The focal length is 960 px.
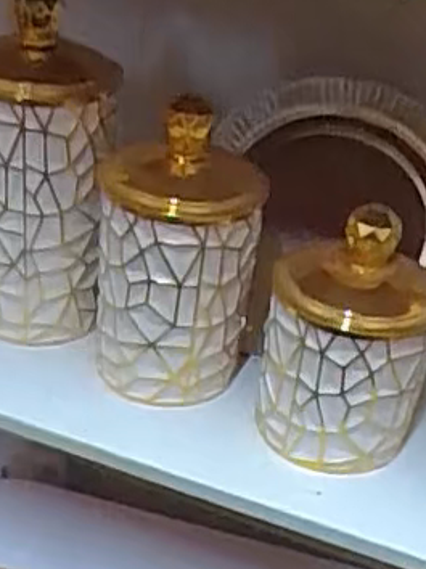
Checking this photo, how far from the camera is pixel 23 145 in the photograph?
61.3 cm

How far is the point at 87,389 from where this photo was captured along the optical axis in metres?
0.639

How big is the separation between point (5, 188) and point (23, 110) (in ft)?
0.194

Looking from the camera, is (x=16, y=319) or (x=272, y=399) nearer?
(x=272, y=399)

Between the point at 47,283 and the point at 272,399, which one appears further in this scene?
the point at 47,283

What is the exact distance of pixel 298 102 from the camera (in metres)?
0.749

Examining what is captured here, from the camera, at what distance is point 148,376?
626 mm

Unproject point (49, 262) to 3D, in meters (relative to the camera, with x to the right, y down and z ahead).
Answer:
(-0.112, -0.015, 0.656)

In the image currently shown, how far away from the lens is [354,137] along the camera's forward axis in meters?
0.750

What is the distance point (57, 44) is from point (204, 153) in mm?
120

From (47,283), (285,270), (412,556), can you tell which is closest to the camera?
(412,556)

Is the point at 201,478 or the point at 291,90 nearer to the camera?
the point at 201,478

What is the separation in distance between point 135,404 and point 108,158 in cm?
16.1

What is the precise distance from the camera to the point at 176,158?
596 millimetres

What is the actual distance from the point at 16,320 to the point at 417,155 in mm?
320

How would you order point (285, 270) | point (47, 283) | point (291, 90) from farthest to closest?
point (291, 90), point (47, 283), point (285, 270)

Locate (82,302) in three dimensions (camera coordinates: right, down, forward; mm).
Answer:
(-94, 14, 691)

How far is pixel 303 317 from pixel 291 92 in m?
0.242

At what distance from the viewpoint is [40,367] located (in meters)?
0.668

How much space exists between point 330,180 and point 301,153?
0.122 ft

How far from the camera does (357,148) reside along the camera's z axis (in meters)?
0.758

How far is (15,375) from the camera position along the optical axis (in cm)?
65.7

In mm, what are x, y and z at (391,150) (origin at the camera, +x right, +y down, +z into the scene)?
(136, -102, 751)
